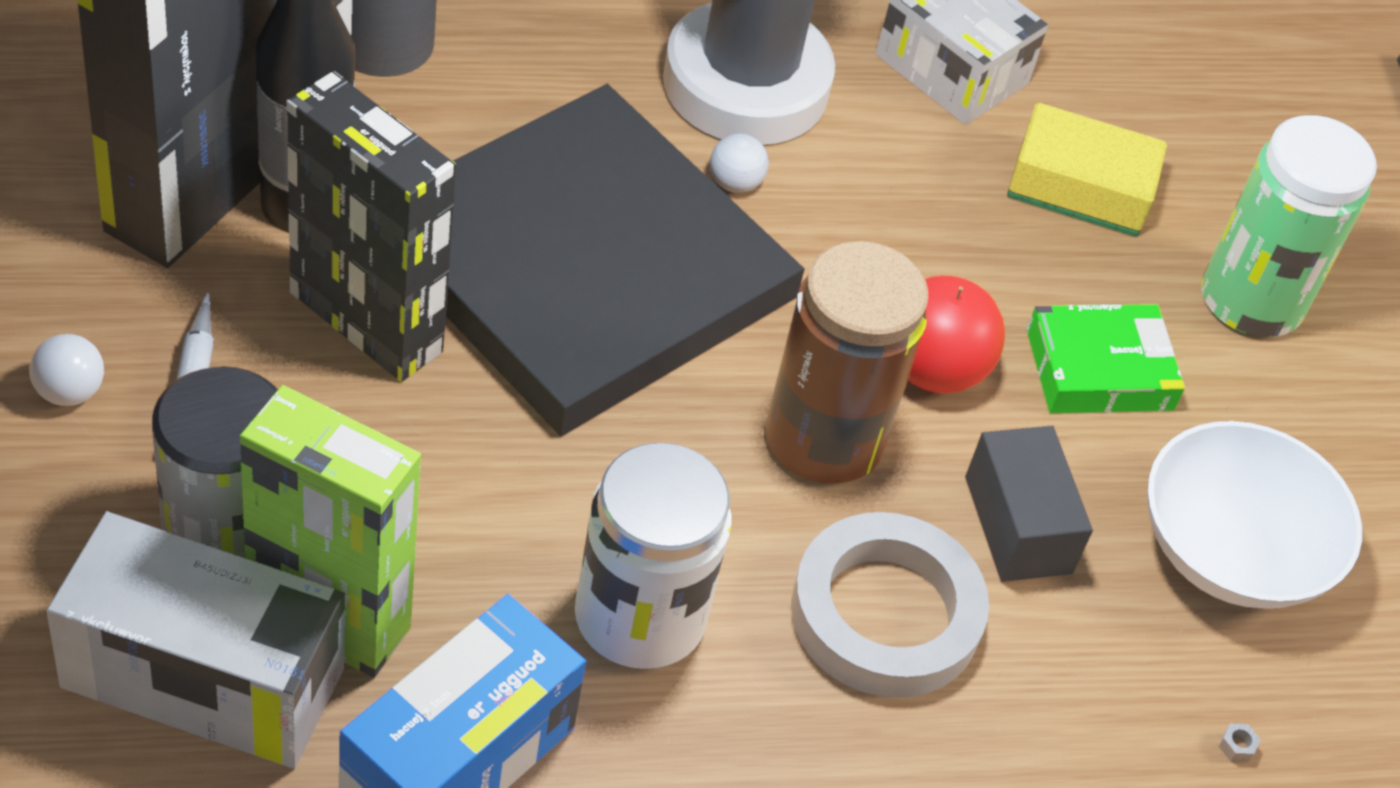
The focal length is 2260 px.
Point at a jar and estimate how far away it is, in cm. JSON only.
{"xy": [652, 555], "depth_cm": 120.8}
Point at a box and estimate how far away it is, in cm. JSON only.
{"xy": [1028, 503], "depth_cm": 134.8}
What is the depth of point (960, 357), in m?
1.407
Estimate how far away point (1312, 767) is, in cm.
131.8
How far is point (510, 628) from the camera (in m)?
1.216
